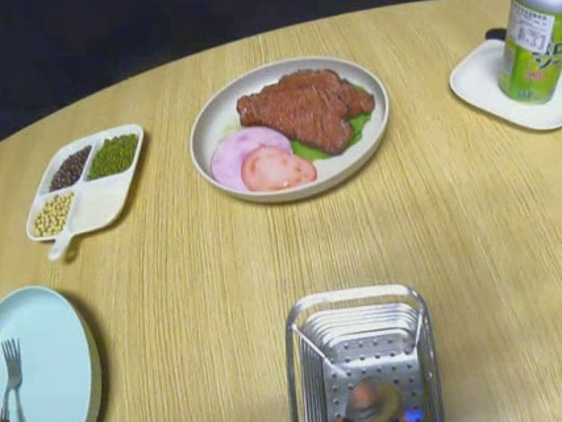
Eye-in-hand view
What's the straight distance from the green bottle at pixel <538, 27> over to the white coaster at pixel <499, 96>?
Around 115 millimetres, point to point.
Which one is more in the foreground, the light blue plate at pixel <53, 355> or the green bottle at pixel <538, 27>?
The nearer one is the green bottle.
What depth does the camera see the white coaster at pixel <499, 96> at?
Looks like 396 millimetres.
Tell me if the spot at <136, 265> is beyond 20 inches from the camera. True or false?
False.
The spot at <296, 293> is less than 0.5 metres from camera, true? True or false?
True.
